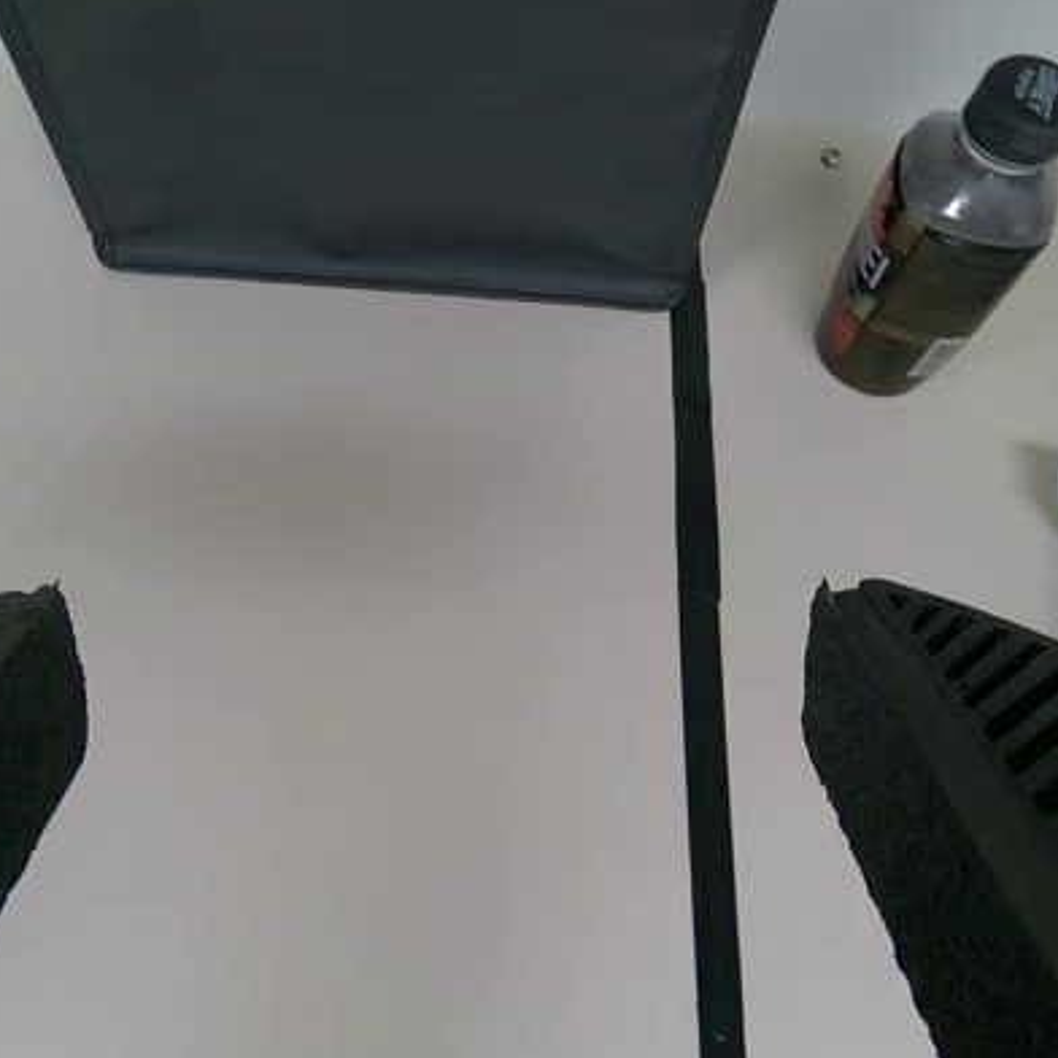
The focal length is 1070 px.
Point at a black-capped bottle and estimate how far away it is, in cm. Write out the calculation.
Location: (935, 257)
Edges: (868, 391), (1044, 60)
Span in pixels = sqrt((1044 - 868)**2 + (391 - 60)**2) = 375 px
True span ~ 16.5 cm
Depth = focal length * true span / span in pixels = 1070 * 16.5 / 375 = 47.1 cm
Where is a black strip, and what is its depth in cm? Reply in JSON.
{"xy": [703, 684], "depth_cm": 45.7}
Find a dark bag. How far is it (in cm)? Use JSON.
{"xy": [384, 133], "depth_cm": 44.8}
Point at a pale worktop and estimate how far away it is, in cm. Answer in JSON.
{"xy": [384, 630], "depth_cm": 45.7}
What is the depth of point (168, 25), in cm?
40.1
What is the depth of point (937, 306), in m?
0.454
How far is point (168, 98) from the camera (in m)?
0.433
